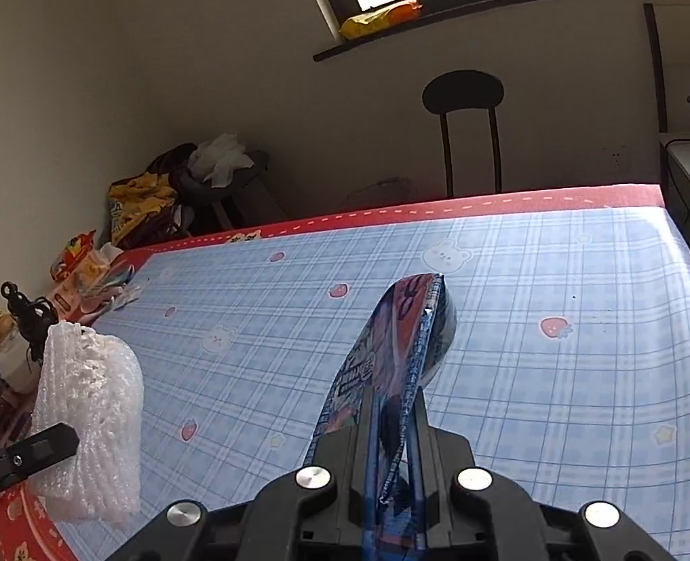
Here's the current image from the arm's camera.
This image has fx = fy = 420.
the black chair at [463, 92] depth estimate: 101.8 cm
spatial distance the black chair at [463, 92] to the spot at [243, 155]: 76.5 cm
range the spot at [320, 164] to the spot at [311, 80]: 33.1 cm
